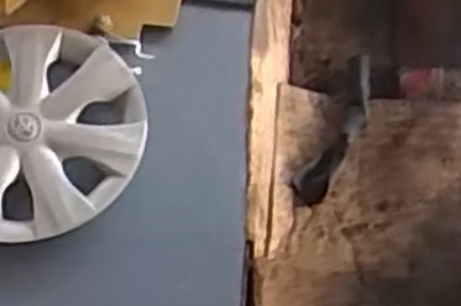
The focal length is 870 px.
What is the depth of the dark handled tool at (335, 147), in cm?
56.4
